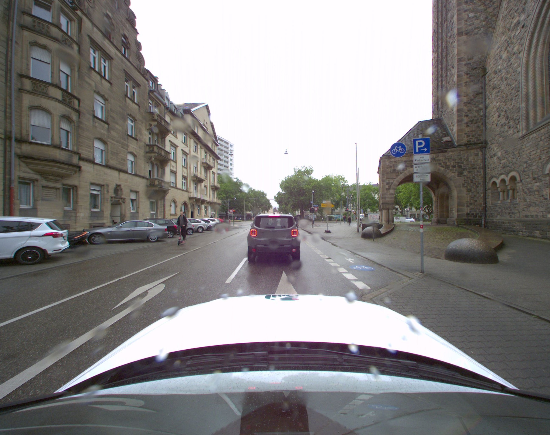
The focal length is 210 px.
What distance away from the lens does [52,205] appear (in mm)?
13010

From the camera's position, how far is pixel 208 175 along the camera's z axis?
140ft

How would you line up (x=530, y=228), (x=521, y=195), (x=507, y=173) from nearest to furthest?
(x=530, y=228), (x=521, y=195), (x=507, y=173)

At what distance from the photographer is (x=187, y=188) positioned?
3278cm

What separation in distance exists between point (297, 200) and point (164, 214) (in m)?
52.9

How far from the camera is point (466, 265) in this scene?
19.9 feet

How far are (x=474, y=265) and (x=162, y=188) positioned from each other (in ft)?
86.0

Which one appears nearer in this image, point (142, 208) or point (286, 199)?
point (142, 208)

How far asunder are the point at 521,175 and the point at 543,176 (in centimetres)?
170

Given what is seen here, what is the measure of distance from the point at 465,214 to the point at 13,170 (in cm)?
2946

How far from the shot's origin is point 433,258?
729 cm

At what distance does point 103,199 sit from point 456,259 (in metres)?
22.8

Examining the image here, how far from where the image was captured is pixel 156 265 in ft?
22.0

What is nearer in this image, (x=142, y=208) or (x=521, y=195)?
(x=521, y=195)

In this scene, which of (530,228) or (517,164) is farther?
(517,164)

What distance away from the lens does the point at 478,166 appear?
15934mm

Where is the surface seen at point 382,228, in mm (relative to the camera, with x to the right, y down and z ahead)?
(8039, 921, 15975)

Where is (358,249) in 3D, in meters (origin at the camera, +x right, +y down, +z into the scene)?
(3.69, 1.53, 9.54)

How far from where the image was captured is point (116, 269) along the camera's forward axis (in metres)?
6.35

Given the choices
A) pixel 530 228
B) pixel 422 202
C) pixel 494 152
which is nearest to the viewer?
pixel 530 228

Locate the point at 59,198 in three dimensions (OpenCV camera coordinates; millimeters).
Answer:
(-14421, -1158, 13504)

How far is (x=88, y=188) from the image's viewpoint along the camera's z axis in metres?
15.5

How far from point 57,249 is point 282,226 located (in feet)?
26.8
